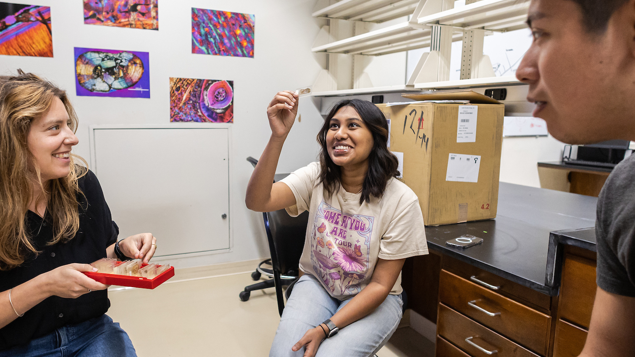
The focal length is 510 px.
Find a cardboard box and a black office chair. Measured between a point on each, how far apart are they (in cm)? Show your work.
Cardboard box: pixel (449, 153), depth ≈ 184.8 cm
Black office chair: pixel (288, 260), depth ≈ 192.1 cm
Difference across the image ≈ 70.3 cm
Depth difference = 192.1 − 184.8 = 7.3 cm
Distance = √(difference across the image² + depth difference²) = √(70.3² + 7.3²) = 70.7 cm
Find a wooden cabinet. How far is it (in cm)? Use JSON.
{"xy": [514, 326], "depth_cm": 146.1}
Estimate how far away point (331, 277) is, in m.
1.630
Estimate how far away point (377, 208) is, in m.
1.586
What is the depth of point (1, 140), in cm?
120.6
